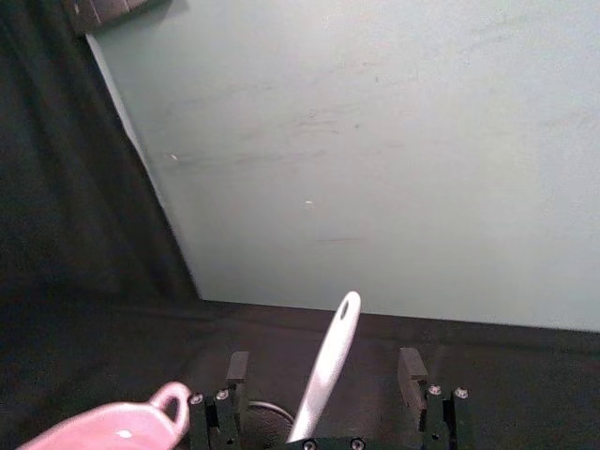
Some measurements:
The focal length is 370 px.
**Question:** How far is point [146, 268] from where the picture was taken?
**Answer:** ~37.4 in

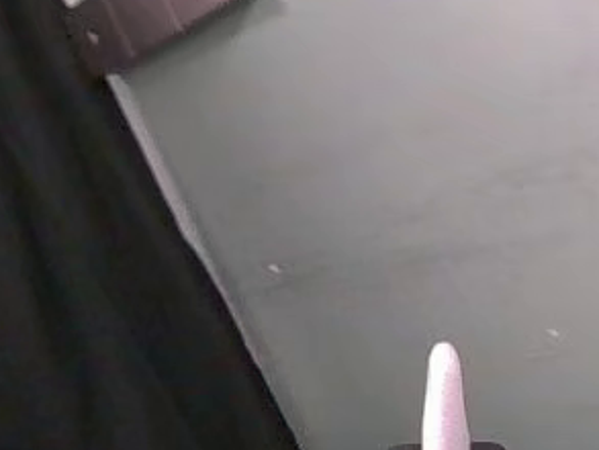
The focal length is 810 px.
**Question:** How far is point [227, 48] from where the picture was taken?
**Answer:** ~35.1 in

